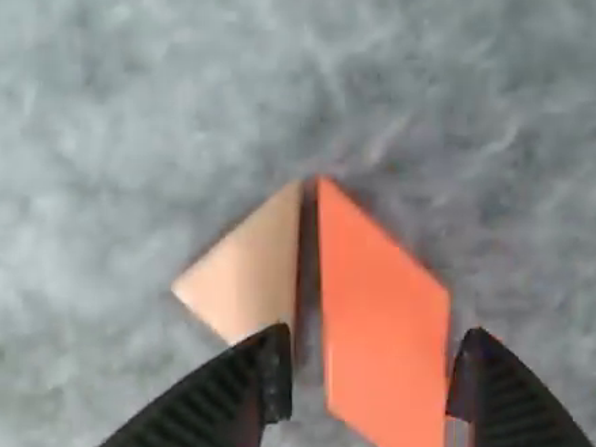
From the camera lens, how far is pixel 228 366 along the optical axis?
4.27 inches

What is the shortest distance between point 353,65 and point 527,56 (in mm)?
32

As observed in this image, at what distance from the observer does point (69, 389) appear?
0.461 feet

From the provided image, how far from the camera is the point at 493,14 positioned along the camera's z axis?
0.365 ft

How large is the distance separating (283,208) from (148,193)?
28 millimetres

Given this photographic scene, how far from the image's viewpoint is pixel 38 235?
0.429ft

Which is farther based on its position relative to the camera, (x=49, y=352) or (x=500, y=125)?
(x=49, y=352)

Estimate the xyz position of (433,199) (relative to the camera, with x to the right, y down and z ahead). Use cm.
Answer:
(2.7, -0.5, 12.3)

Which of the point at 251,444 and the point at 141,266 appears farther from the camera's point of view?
the point at 141,266

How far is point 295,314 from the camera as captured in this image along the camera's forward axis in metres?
0.129

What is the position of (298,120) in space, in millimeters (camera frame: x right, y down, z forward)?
(0, -20, 119)

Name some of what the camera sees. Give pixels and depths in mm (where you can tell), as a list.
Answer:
- tan triangle (243, 276): 123 mm
- orange parallelogram (380, 324)

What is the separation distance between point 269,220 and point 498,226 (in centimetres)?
4.7

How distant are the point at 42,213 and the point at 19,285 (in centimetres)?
1.8

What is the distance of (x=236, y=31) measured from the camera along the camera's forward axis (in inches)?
4.57

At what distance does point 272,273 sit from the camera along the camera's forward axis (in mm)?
123

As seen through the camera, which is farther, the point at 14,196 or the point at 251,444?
the point at 14,196

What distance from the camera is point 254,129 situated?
0.121 m
